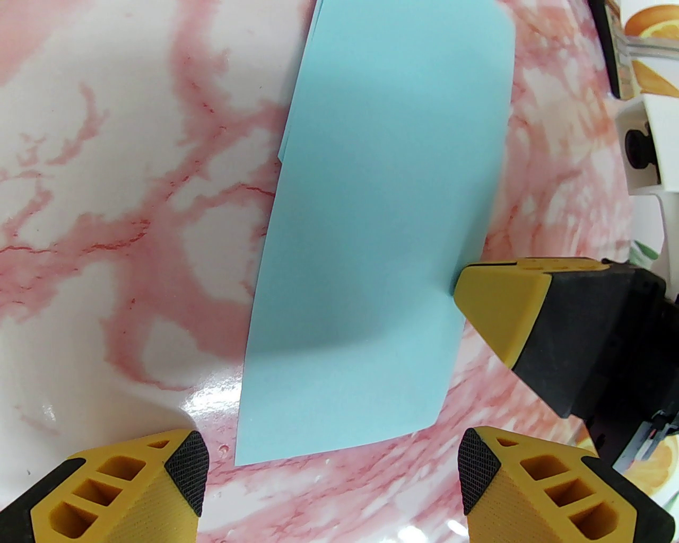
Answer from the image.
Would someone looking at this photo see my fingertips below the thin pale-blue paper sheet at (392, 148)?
Yes.
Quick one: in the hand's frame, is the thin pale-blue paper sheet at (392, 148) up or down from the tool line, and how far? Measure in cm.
The up/down move of the end effector in its own frame that lines it up with the thin pale-blue paper sheet at (392, 148) is 6.9 cm up.
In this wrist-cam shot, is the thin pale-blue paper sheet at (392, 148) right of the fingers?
yes
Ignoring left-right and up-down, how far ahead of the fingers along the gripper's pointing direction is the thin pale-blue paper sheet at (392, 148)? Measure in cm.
For the fingertips to be even with the thin pale-blue paper sheet at (392, 148), the arm must advance 5.2 cm.
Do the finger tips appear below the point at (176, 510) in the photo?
No.
